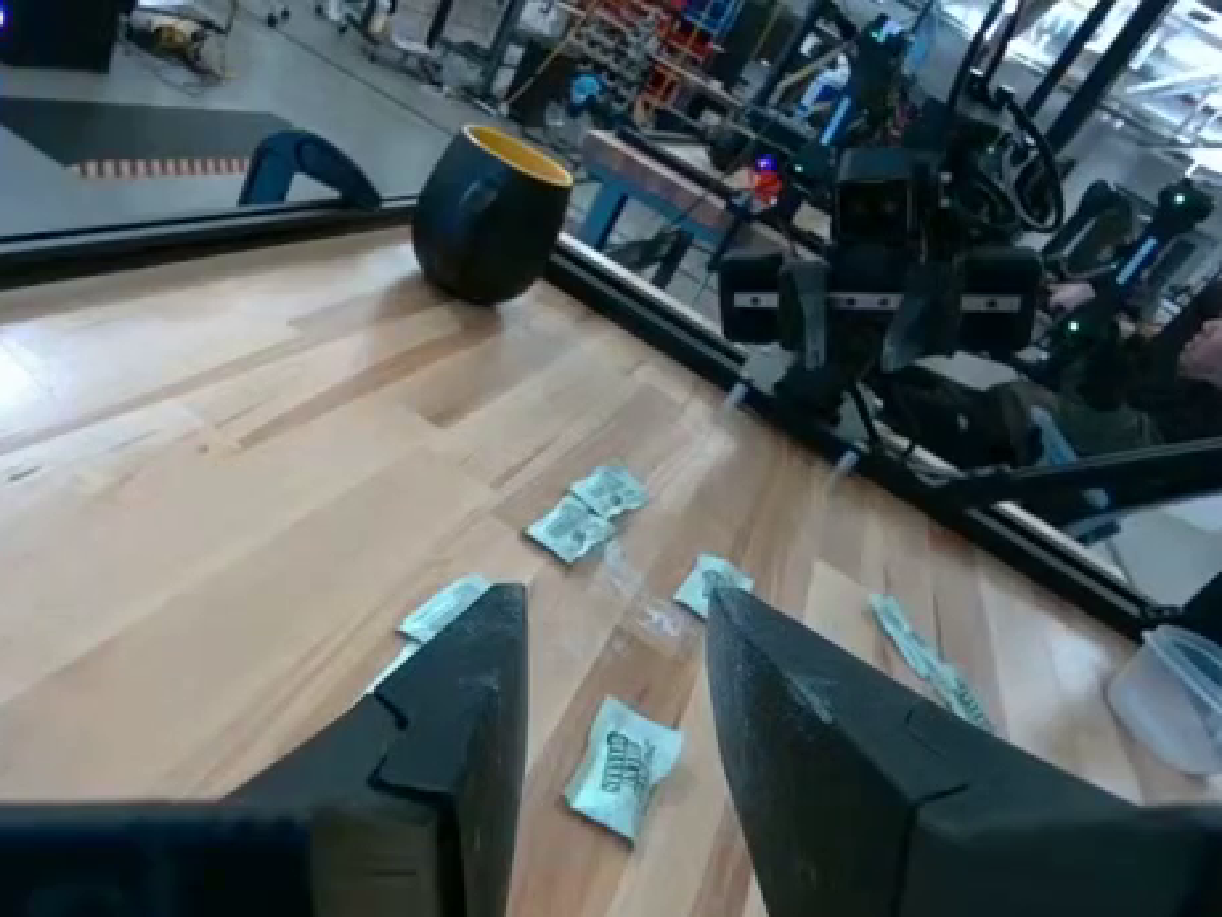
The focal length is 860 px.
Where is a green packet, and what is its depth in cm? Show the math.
Pixel: (634, 746)
Edge pixels: (586, 751), (652, 786)
Apparent size = √((652 - 586)² + (786 - 751)²) = 75 px
Physical size ≈ 2.8 cm
Depth = focal length · physical size / apparent size = 860 · 2.8 / 75 = 32.1 cm
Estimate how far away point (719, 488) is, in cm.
56.9
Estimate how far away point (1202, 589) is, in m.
0.66
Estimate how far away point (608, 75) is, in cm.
364.7
